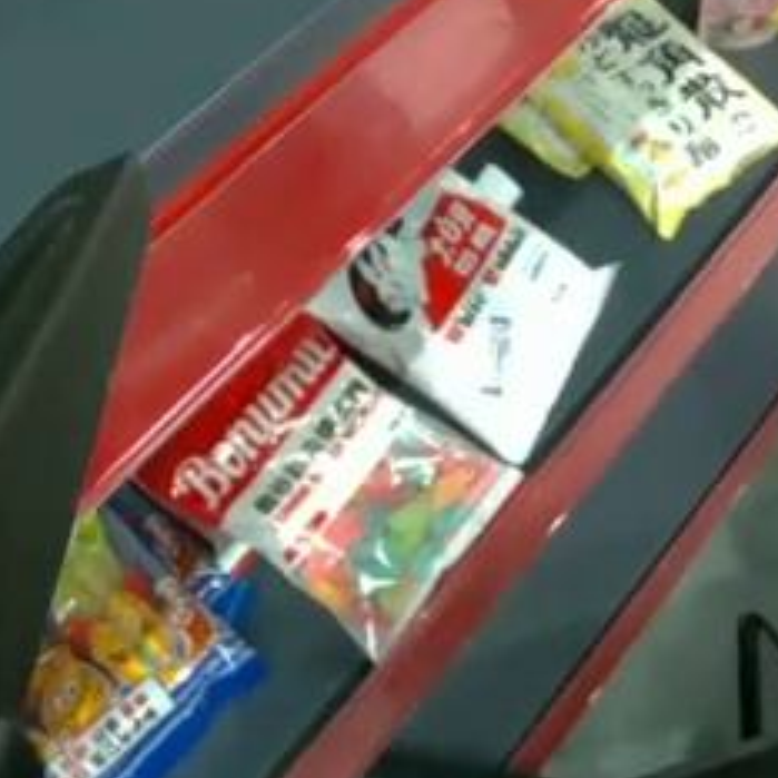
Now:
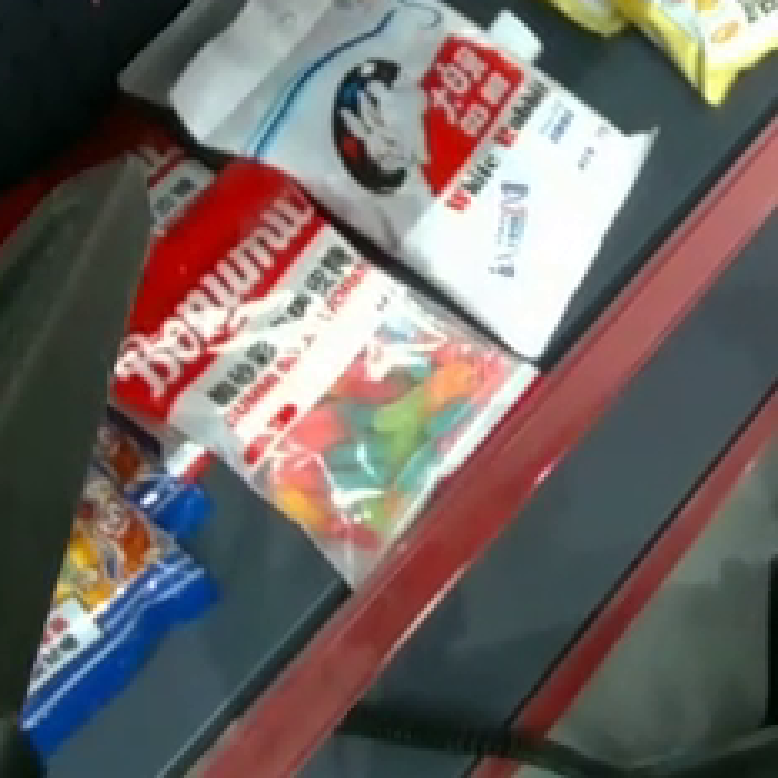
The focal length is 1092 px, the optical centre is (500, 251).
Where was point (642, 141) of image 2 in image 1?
[606, 274]
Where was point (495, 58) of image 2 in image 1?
[483, 209]
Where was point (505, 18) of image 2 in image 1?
[490, 171]
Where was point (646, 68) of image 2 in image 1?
[610, 206]
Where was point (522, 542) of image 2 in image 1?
[514, 601]
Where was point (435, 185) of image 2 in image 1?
[435, 321]
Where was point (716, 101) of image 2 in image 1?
[668, 236]
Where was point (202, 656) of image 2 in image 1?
[255, 721]
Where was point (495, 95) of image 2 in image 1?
[483, 241]
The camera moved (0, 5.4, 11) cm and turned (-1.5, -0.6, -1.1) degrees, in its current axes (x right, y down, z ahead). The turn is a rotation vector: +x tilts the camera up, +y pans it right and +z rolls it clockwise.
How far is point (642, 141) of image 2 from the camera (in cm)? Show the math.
Match in image 1: (606, 274)
Lens distortion: small
With the camera's turn undone = (606, 274) rotated by (1.5, 0.6, 1.1) degrees = (617, 248)
Parallax in y = 248 − 141 = 107 px
Pixels from centre = 248 − 251 = -3 px
Depth = (focal length × move down − pixels from centre × move ahead) ÷ parallax = (1092 × 5.4 − (-3) × 11) ÷ 107 = (5896.8 − (-33)) ÷ 107 = 5929.8 ÷ 107 = 55.4 cm
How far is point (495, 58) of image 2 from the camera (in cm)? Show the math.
Match in image 1: (483, 209)
Lens distortion: small
With the camera's turn undone = (483, 209) rotated by (1.5, 0.6, 1.1) degrees = (496, 180)
Parallax in y = 180 − 58 = 122 px
Pixels from centre = 180 − 251 = -71 px
Depth = (focal length × move down − pixels from centre × move ahead) ÷ parallax = (1092 × 5.4 − (-71) × 11) ÷ 122 = (5896.8 − (-781)) ÷ 122 = 6677.8 ÷ 122 = 54.7 cm
